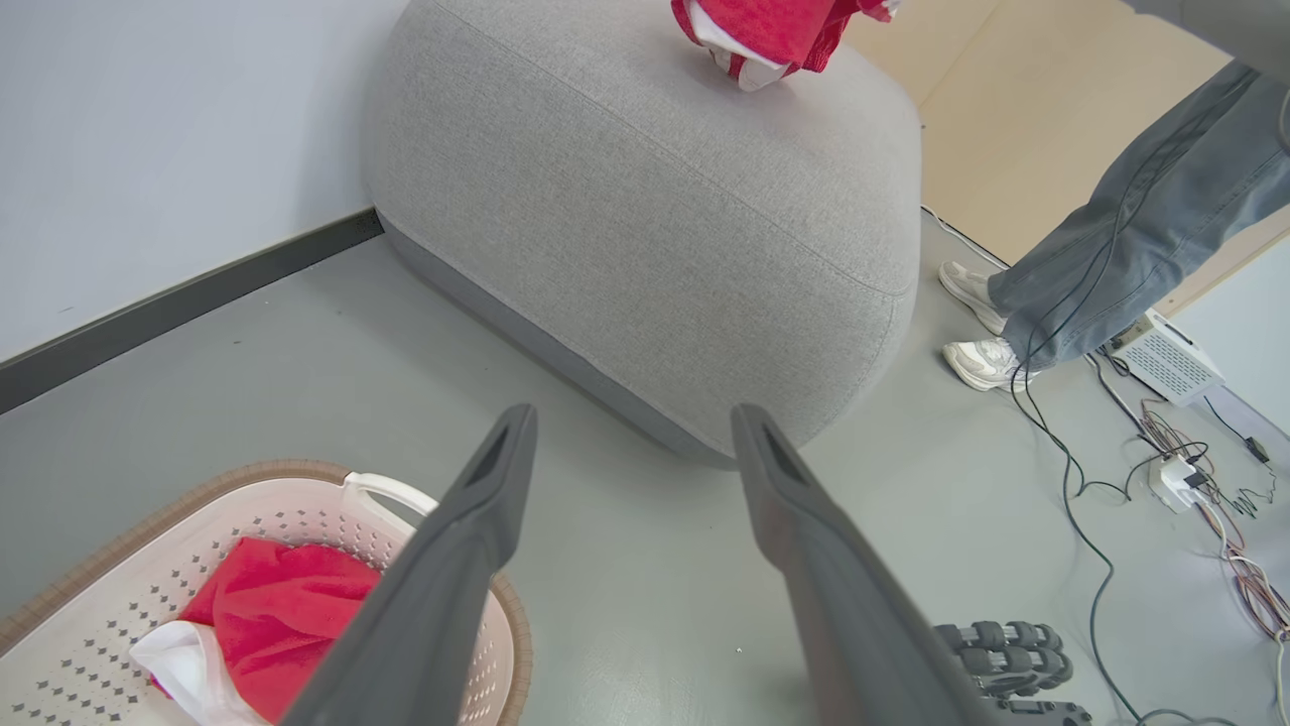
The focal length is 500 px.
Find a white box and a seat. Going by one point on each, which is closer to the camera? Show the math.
White box: at (1170, 358), depth ≈ 152.7 cm
Seat: at (645, 201), depth ≈ 40.0 cm
Compare the depths: 40.0 < 152.7
Closer: seat
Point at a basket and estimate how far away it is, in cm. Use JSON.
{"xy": [164, 555], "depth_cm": 25.4}
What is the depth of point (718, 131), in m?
0.403
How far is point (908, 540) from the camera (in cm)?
68.3
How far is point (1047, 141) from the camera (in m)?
1.516
